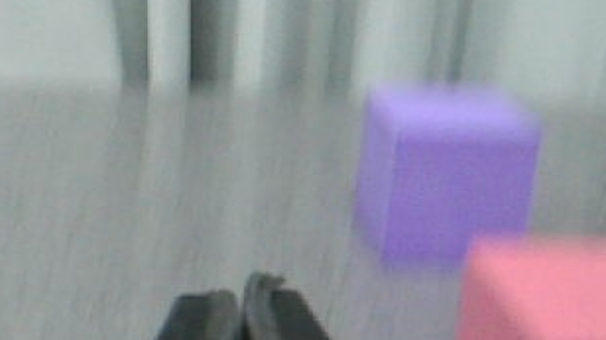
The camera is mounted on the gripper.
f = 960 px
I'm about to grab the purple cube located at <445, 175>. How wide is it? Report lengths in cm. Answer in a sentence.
The physical width of the purple cube located at <445, 175> comes out to 7.7cm.
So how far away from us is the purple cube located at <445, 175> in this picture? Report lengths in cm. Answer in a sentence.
In camera coordinates, the purple cube located at <445, 175> has a depth of 39.8cm.
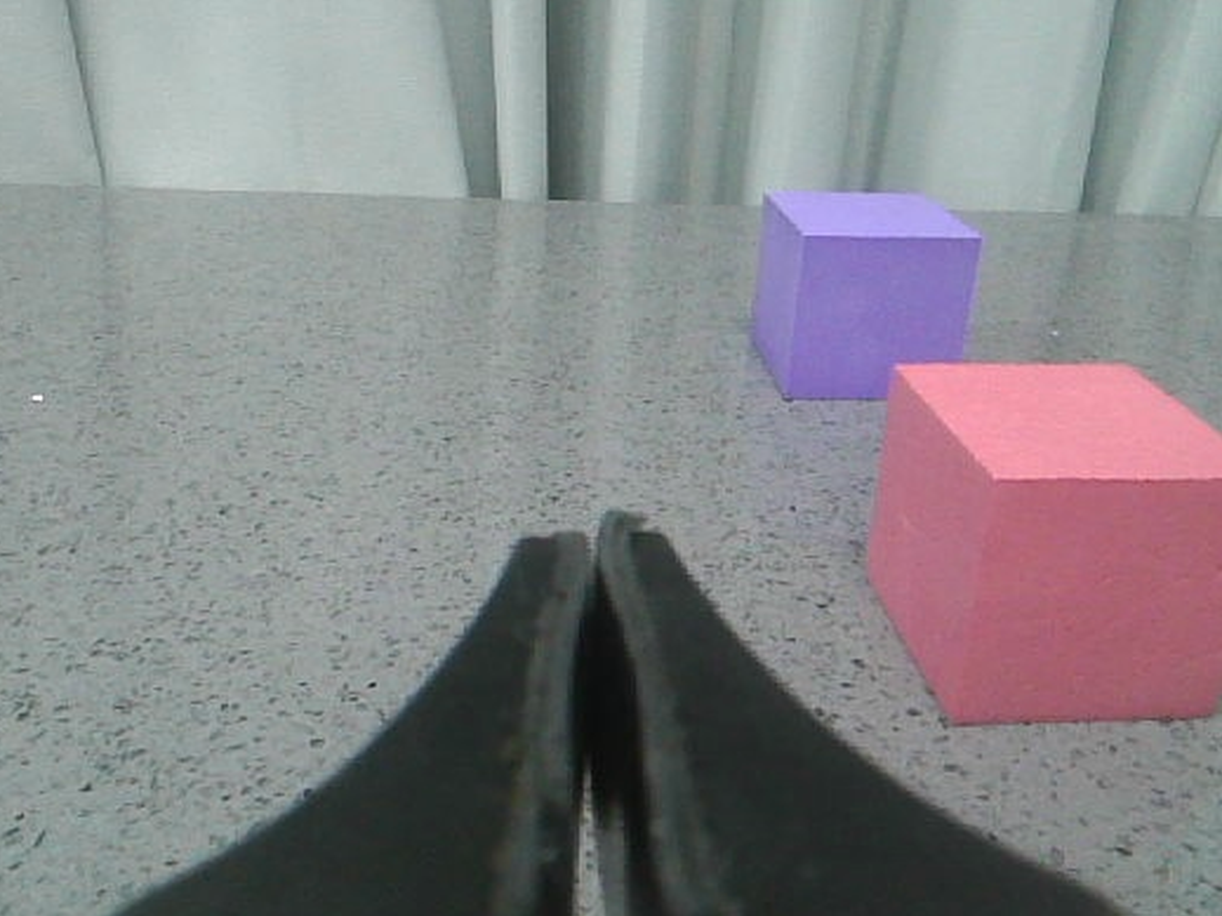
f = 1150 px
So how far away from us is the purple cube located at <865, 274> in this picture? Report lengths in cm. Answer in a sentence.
In camera coordinates, the purple cube located at <865, 274> has a depth of 38.7cm.
